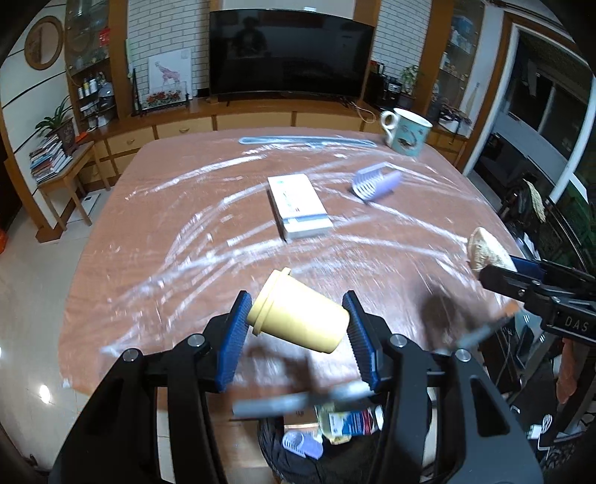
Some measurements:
Is the point at <365, 227> at a shallower depth than the point at <228, 365>? Reply YES or NO.
NO
Would you say the point at <125, 187> sits under 16 in away from the camera? Reply YES or NO.
YES
Let me know the depth of the point at <313, 198>.
10.3 in
What's the distance to the point at <254, 235> from the camera position?
9.3 in
I want to know how far the point at <289, 304> is from the camera.
3.7 in
